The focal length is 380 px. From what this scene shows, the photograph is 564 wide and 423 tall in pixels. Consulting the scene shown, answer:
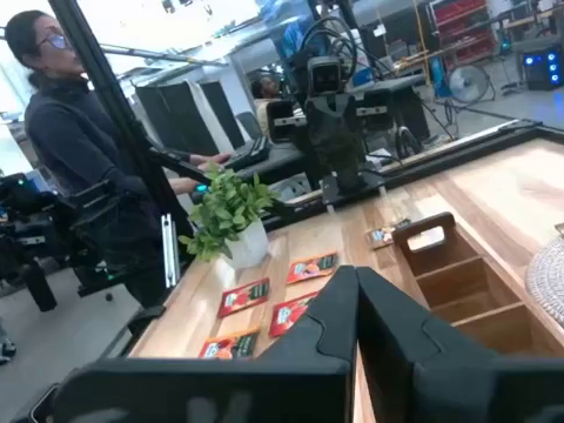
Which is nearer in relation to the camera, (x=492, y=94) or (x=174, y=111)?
(x=174, y=111)

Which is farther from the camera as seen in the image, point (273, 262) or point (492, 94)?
point (492, 94)

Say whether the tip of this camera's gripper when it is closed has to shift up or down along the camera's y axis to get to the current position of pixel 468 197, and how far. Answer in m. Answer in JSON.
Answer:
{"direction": "up", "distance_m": 0.040}

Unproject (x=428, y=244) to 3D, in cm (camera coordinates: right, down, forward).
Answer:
(16.3, 3.7, 41.2)

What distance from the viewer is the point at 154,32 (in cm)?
458.6

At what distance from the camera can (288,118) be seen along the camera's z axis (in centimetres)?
57.7

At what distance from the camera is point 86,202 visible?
87.8 centimetres

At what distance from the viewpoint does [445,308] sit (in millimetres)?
348

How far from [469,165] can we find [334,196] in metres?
0.261

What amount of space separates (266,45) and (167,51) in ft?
3.818

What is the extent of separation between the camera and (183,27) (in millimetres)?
4621

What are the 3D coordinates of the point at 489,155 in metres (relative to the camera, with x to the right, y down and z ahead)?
(0.391, -0.105, 0.686)

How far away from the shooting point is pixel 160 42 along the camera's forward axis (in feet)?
15.166

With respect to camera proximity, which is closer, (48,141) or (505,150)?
(505,150)

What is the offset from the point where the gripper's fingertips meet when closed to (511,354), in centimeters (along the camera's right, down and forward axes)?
(15.3, 9.0, 16.6)

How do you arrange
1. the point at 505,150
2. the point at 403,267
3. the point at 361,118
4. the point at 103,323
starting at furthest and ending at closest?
1. the point at 103,323
2. the point at 505,150
3. the point at 361,118
4. the point at 403,267

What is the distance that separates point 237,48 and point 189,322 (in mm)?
4674

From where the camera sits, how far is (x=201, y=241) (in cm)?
62.0

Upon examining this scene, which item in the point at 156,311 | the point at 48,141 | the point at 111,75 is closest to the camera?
the point at 156,311

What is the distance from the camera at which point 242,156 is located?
127.0 centimetres

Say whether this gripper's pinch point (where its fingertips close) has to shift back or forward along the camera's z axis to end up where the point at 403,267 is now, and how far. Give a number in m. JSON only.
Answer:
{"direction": "forward", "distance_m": 0.261}

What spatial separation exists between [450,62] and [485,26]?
562 mm

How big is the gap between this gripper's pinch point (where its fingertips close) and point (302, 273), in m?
0.450

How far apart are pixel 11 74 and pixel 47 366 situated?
280.3 centimetres

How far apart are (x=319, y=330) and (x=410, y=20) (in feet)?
16.065

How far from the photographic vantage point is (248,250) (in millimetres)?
634

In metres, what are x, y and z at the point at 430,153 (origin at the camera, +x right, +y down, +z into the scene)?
(0.319, -0.125, 0.793)
